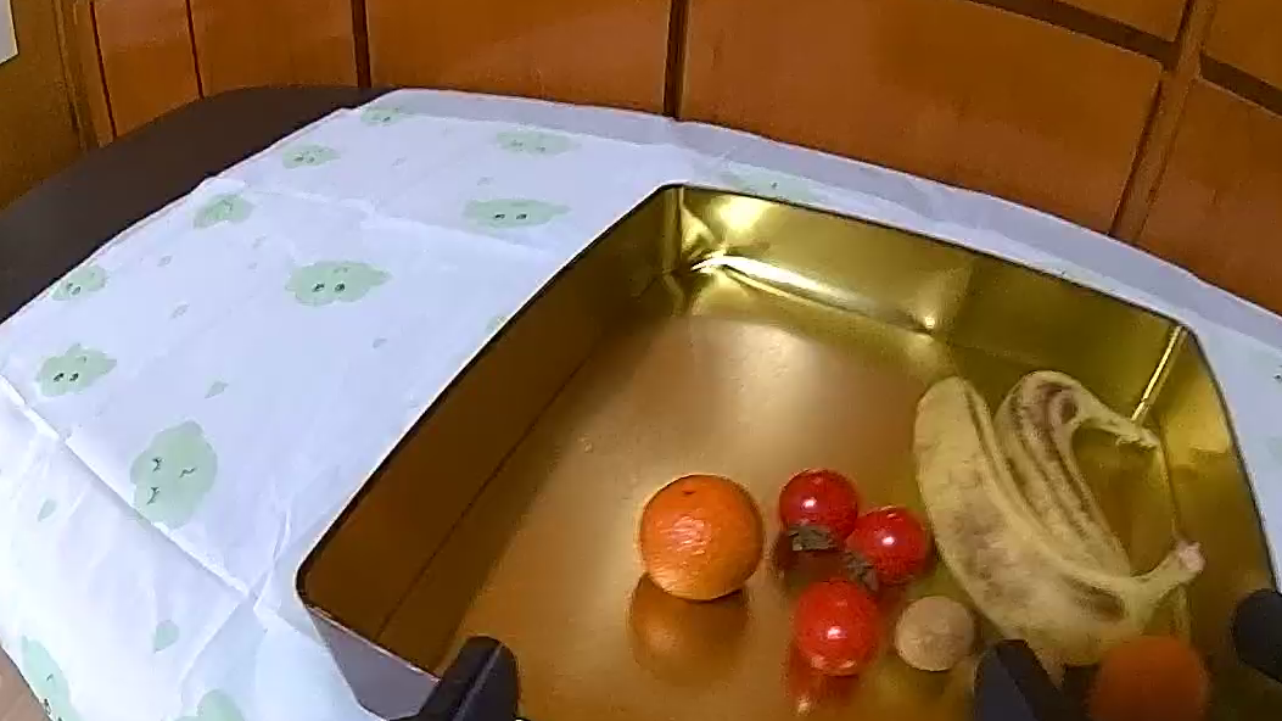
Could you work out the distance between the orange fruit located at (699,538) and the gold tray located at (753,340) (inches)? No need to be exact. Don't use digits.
Six inches

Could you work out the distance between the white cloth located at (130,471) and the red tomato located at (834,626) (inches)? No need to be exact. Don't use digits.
Twelve inches

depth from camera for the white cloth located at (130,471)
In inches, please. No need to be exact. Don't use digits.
Ten inches

